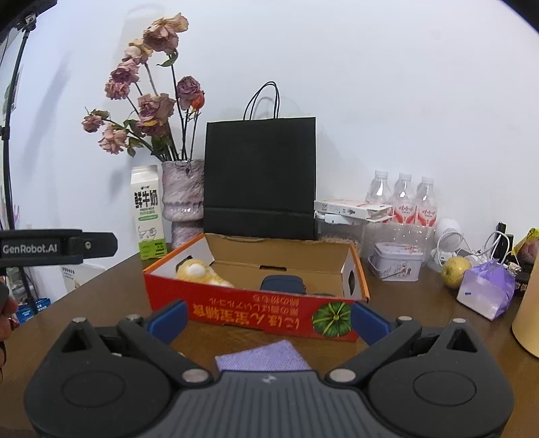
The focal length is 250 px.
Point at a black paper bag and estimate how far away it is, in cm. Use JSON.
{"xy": [261, 164], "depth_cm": 51.2}
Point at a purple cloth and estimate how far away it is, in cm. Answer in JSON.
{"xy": [279, 356], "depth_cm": 28.0}
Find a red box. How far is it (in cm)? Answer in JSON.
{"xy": [328, 268], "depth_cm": 52.3}
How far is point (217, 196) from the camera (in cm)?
55.4
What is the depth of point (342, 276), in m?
0.499
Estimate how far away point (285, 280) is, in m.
0.426
